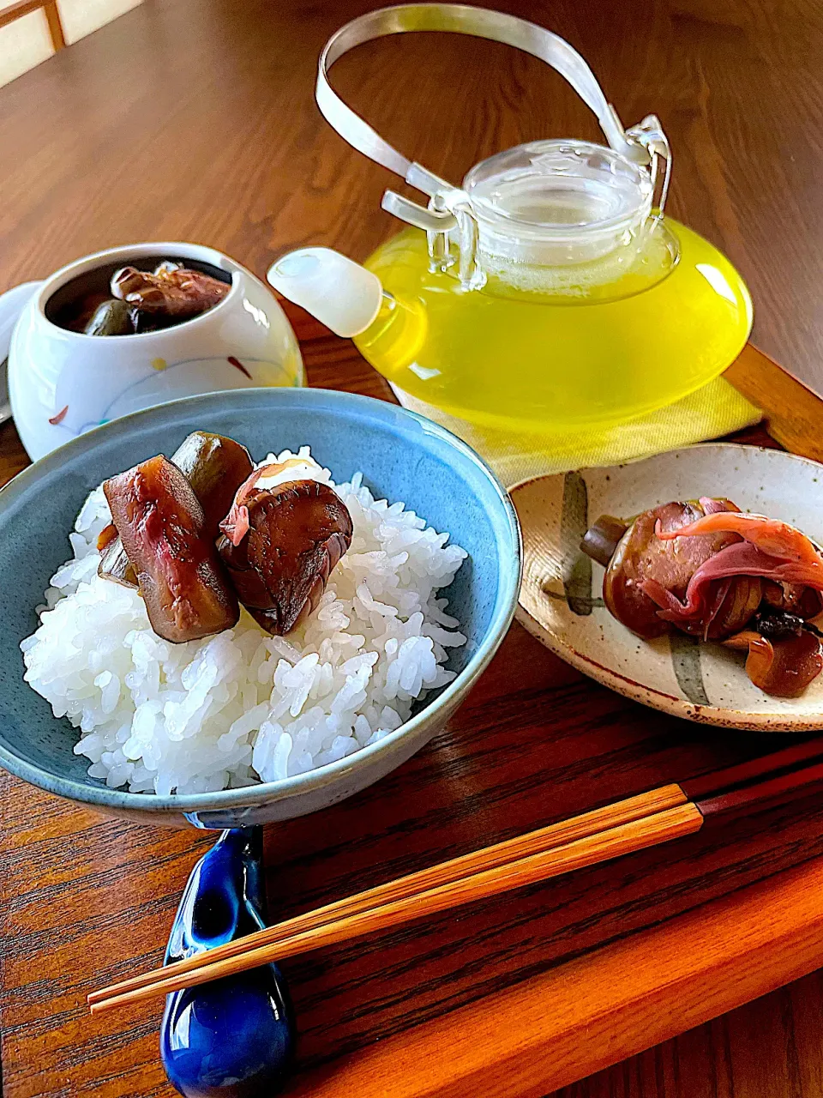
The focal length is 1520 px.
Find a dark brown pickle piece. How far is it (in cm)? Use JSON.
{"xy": [171, 552], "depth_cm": 36.5}
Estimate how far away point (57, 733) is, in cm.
38.0
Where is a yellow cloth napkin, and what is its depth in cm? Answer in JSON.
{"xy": [599, 440], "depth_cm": 53.0}
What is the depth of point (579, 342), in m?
0.489
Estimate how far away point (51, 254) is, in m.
0.666
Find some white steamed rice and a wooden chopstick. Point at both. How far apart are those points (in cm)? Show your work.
White steamed rice: at (245, 665), depth ~ 37.8 cm
Wooden chopstick: at (425, 901), depth ~ 35.1 cm
Difference across the image ~ 6.9 cm
Depth difference = 37.8 - 35.1 = 2.7 cm
Distance = sqrt(difference across the image**2 + depth difference**2) = sqrt(6.9**2 + 2.7**2) = 7.4 cm
